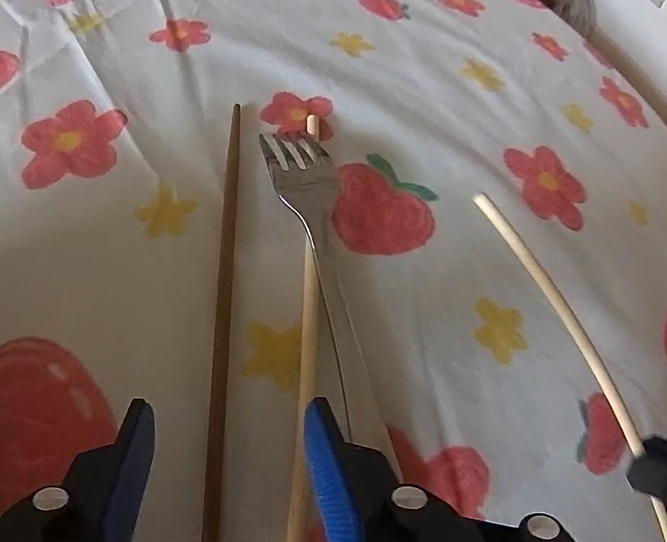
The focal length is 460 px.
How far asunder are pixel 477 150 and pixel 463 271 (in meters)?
0.076

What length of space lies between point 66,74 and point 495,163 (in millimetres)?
235

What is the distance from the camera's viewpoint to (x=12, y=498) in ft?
0.374

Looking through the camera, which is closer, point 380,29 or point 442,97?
point 442,97

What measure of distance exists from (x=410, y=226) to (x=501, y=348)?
0.064m

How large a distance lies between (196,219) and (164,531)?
0.388ft

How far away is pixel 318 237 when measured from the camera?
0.566 feet

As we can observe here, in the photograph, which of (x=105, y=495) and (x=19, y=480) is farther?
(x=19, y=480)

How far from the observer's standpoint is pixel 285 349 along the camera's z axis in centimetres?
16.1

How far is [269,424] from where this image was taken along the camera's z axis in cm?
14.7

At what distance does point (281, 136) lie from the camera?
8.07 inches

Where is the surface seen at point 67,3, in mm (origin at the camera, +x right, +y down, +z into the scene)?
(-170, -191, 240)

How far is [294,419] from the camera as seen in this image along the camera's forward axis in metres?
0.150

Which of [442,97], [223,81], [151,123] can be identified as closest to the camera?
[151,123]

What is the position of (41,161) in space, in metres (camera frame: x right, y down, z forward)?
(-0.131, -0.053, 0.177)

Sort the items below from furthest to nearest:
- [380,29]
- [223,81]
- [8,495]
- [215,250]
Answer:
[380,29]
[223,81]
[215,250]
[8,495]

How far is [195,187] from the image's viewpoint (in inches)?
7.26

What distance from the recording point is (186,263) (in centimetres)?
16.8

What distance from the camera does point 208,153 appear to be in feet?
0.638

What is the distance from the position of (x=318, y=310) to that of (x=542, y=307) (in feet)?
0.340

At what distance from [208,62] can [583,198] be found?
220 millimetres

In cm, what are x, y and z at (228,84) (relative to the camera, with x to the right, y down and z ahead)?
(-5.0, -9.6, 21.8)

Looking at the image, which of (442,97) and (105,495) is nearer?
(105,495)
